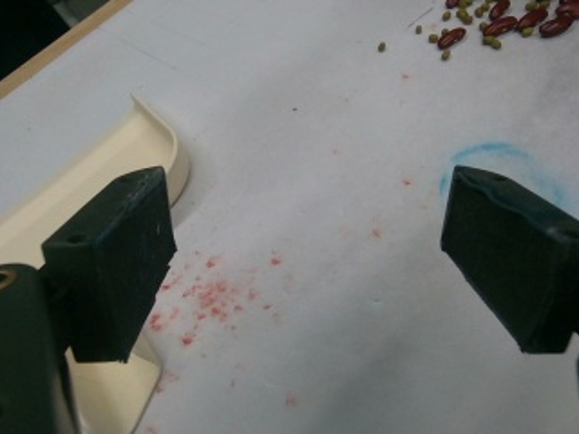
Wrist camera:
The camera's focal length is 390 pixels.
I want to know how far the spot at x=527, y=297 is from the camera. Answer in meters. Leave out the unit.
0.080
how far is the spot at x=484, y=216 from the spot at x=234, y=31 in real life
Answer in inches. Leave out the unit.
10.4
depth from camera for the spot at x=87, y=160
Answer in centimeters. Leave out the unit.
25.8
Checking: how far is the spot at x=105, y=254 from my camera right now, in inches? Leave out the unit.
2.9
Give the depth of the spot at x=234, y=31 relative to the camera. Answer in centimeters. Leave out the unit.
29.7
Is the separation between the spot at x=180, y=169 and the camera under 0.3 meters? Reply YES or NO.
YES
